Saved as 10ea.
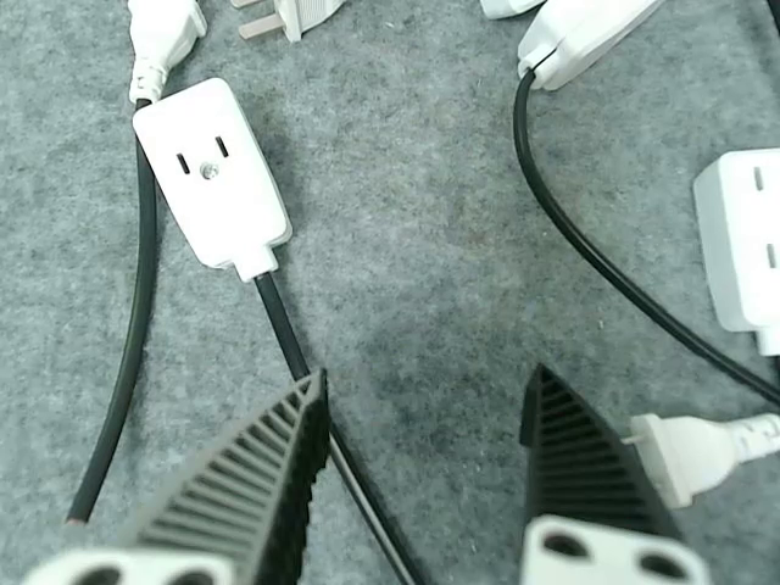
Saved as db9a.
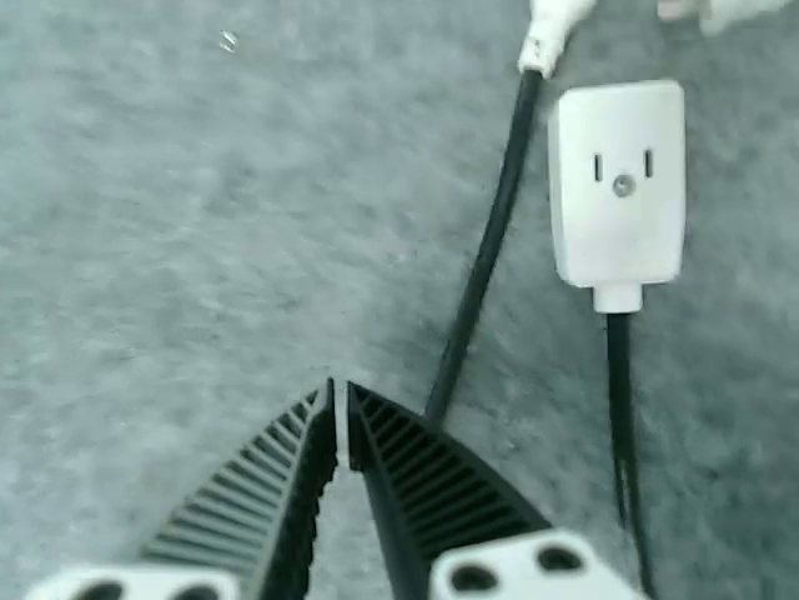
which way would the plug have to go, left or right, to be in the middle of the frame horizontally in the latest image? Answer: left
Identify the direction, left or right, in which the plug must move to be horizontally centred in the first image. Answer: right
